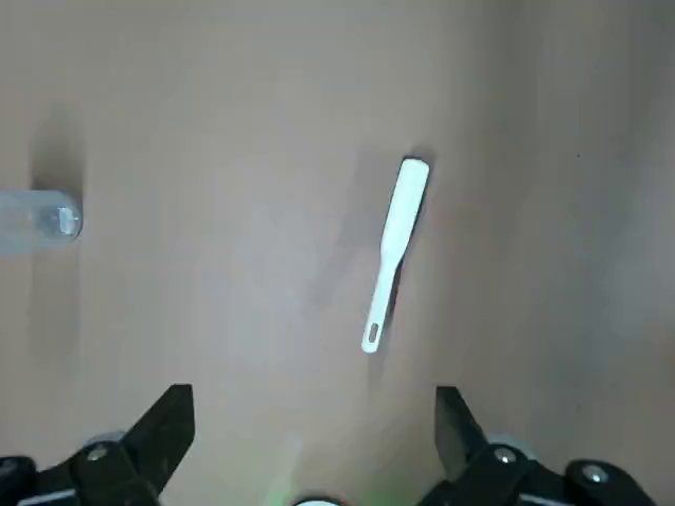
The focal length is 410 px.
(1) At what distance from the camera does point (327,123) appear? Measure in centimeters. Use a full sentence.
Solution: Point (327,123) sits 61.1cm from the camera.
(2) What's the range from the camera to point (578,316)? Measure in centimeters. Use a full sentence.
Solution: Along the camera's viewing axis, point (578,316) is 62.8cm out.
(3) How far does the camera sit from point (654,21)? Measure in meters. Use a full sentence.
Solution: The range from the camera to point (654,21) is 0.561m.
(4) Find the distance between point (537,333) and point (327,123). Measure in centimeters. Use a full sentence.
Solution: The distance separating point (537,333) and point (327,123) is roughly 45.6cm.
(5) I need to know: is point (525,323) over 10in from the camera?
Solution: yes
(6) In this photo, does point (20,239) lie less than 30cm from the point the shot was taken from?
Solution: no
